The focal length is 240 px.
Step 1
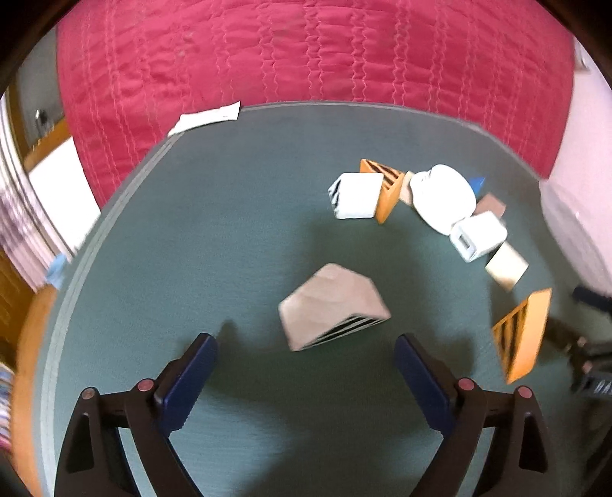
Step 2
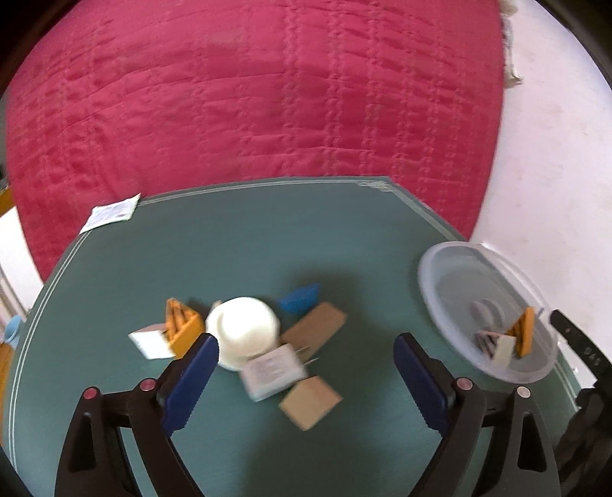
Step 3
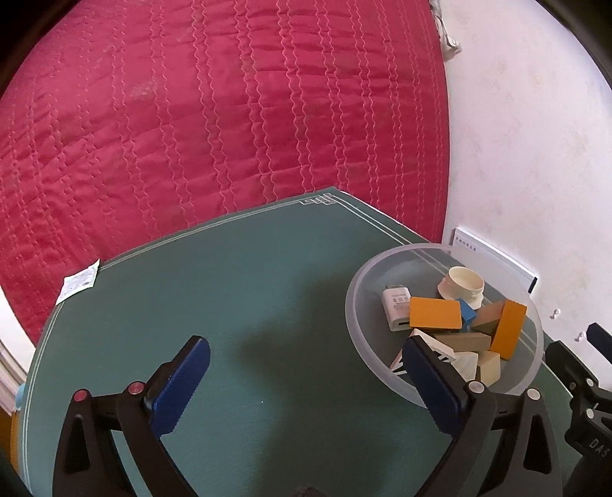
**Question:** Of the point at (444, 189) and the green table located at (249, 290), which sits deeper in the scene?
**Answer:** Looks like the point at (444, 189).

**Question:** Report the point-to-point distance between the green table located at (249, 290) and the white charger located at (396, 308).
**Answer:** Straight line: 0.183 meters.

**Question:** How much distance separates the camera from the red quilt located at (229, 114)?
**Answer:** Approximately 0.411 meters.

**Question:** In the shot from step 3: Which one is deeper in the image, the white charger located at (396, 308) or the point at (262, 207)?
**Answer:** The point at (262, 207).

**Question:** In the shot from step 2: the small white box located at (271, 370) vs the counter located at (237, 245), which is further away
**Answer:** My answer is the counter.

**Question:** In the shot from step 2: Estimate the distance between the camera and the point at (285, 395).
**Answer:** It's 0.165 meters away.

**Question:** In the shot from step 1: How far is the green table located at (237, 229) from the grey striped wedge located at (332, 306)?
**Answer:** Straight line: 0.106 meters.

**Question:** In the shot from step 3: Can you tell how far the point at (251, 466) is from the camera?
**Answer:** Estimated at 0.130 meters.

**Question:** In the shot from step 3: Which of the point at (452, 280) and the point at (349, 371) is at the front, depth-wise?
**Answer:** The point at (349, 371) is the nearer one.

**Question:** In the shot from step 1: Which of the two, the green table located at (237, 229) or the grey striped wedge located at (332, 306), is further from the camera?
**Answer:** The farther one is the green table.

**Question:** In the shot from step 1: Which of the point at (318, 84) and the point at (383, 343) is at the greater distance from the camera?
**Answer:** The point at (318, 84) is the more distant one.

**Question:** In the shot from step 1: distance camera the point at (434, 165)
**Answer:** About 0.246 meters.

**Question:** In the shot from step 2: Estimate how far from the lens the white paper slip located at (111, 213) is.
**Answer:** 0.377 meters or so.

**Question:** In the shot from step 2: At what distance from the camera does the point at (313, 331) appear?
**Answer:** Roughly 0.199 meters from the viewpoint.

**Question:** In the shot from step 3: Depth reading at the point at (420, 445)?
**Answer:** 0.130 meters from the camera.

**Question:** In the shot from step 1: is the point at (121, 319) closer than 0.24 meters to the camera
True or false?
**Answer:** true

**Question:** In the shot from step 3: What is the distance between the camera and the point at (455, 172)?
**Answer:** It's roughly 0.714 meters from the lens.

